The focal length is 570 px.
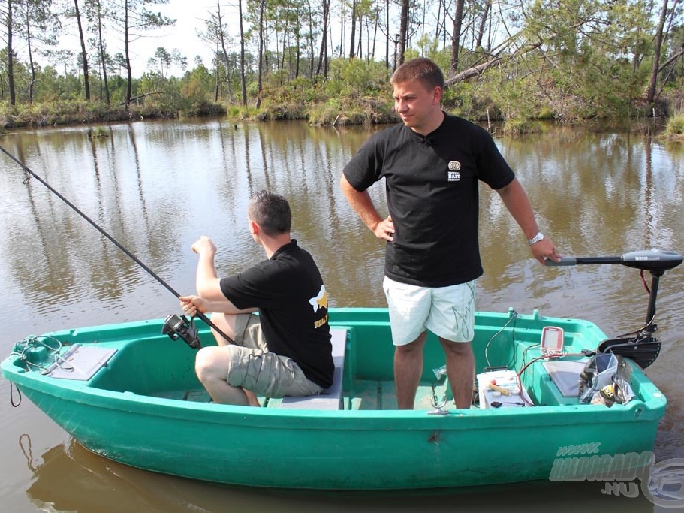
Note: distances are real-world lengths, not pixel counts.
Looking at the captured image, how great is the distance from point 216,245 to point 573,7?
10435 mm

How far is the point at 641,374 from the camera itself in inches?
107

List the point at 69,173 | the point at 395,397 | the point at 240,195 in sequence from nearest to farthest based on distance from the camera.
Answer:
1. the point at 395,397
2. the point at 240,195
3. the point at 69,173

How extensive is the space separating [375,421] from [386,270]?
2.49 ft

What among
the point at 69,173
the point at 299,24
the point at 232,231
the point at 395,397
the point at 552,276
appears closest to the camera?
the point at 395,397

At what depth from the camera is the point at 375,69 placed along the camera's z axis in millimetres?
25197

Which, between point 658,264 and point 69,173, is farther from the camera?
point 69,173

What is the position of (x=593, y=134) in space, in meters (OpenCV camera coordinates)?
(7.22, -3.49, 16.39)

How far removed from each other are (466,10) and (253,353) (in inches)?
1283

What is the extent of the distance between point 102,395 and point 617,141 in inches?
586

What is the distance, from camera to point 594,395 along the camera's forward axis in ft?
8.67

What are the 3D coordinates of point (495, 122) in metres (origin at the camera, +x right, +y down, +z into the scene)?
(5.38, -4.67, 19.91)

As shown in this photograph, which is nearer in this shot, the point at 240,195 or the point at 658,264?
the point at 658,264

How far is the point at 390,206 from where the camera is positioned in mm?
2746

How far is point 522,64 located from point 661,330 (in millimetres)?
11186

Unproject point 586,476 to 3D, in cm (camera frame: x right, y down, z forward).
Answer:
(115, 103, 268)

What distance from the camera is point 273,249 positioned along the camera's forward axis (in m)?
2.71

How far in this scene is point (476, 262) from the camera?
8.76 ft

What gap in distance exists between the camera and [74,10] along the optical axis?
34.1 meters

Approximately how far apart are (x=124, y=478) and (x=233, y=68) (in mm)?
58806

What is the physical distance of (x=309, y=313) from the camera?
8.84 feet

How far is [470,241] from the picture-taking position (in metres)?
2.63

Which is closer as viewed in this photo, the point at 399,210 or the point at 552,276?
the point at 399,210
